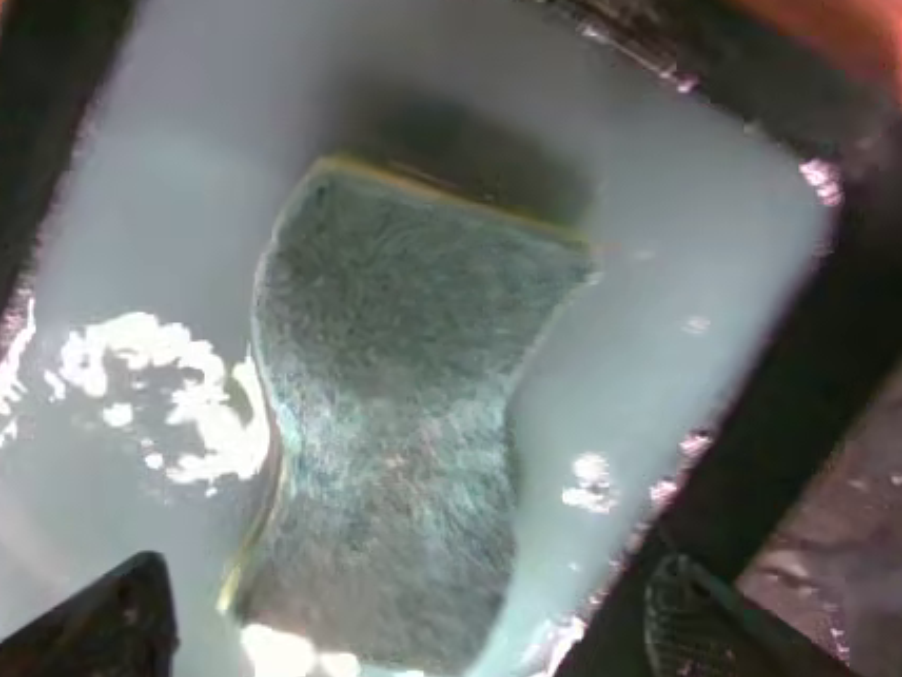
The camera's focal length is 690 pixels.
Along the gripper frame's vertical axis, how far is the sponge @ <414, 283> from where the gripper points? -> It's 0.021 metres up in the gripper's frame.
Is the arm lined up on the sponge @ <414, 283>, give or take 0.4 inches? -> no
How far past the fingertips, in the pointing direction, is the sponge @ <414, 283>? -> About 0.065 metres, forward only.
